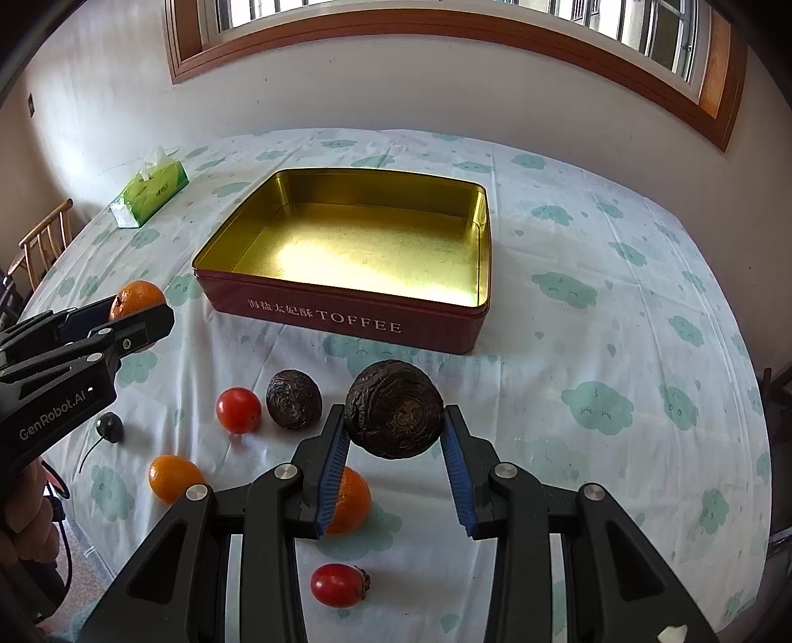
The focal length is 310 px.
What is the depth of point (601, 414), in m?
0.190
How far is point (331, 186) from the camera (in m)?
0.314
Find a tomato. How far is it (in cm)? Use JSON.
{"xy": [336, 585], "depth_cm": 11.4}
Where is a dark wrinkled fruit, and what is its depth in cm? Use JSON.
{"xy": [394, 405], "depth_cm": 10.7}
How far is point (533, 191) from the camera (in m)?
0.377
